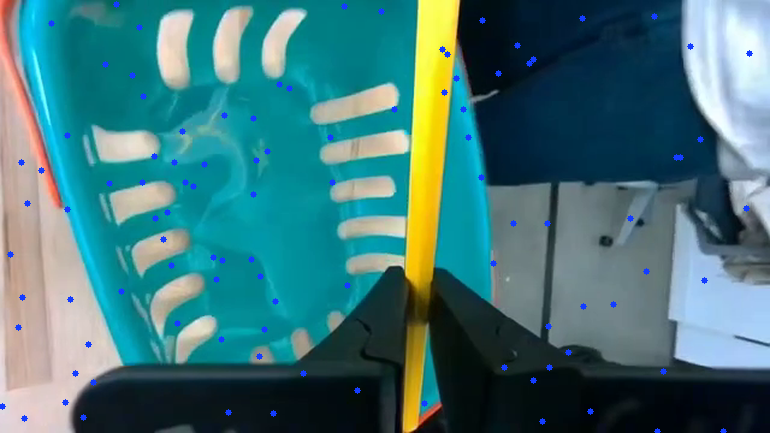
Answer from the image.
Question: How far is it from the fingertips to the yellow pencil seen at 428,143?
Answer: roughly 4.4 cm

